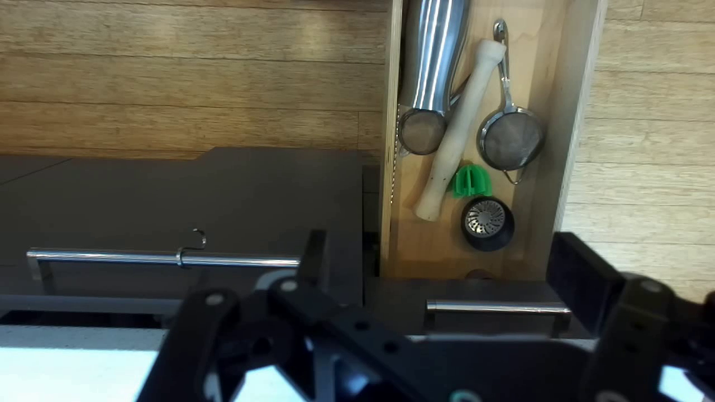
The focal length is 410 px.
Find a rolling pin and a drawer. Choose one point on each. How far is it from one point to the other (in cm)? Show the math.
Rolling pin: pixel (490, 49), depth ≈ 56.5 cm
Drawer: pixel (554, 25), depth ≈ 58.8 cm
Difference in the image plane ≈ 10.9 cm
Depth difference = 58.8 - 56.5 = 2.3 cm
Straight-line distance = √(difference in the image plane² + depth difference²) = √(10.9² + 2.3²) = 11.1 cm
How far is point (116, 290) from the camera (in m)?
0.470
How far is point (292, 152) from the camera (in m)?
1.201
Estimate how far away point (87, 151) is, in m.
1.290
